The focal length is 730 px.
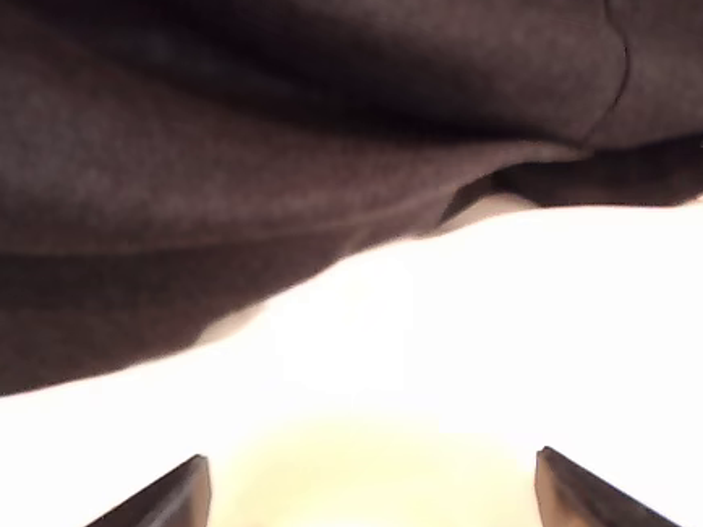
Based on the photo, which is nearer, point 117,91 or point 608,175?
point 117,91

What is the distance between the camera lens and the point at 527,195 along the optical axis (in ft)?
1.030

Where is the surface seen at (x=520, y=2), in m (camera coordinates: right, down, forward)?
(0.053, -0.081, 0.235)

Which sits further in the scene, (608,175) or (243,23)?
(608,175)

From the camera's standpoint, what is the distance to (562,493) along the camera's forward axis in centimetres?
11.3

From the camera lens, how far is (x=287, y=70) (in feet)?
0.760

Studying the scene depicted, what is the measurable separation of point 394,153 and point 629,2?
91mm

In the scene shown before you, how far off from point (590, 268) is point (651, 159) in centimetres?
5.0

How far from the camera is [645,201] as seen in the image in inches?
12.35

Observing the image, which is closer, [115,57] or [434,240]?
[115,57]

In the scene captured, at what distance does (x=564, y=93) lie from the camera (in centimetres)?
25.4

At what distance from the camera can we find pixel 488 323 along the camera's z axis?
0.922 feet

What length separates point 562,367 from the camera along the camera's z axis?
0.876ft

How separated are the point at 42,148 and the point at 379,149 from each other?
107mm

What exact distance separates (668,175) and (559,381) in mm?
105

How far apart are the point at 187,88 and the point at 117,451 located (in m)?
0.123

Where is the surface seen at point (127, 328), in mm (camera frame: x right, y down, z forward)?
(-77, 22, 250)

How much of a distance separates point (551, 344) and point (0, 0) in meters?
0.210

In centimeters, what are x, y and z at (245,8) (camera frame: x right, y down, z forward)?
(-3.0, -7.1, 20.9)

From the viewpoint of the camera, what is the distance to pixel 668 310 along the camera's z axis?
28.3cm

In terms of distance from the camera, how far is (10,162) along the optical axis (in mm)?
201
